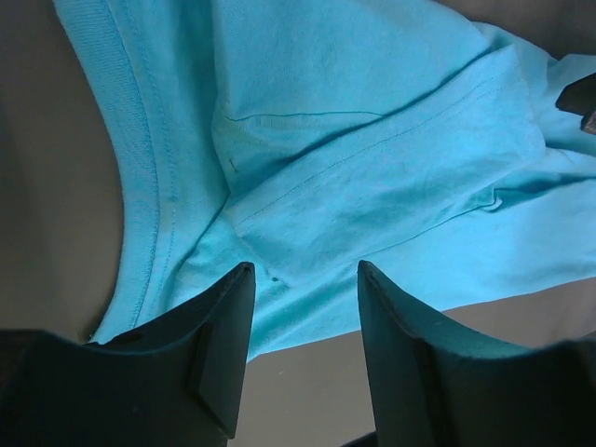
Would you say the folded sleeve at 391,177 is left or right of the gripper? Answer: For alignment with the folded sleeve at 391,177, the direction of travel is right.
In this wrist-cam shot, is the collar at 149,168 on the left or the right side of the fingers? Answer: Relative to the gripper, the collar at 149,168 is on the left.
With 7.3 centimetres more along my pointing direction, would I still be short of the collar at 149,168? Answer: No
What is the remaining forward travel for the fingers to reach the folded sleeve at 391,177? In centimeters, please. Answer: Along the gripper's pointing direction, the folded sleeve at 391,177 lies ahead of the fingertips by 6.7 centimetres.
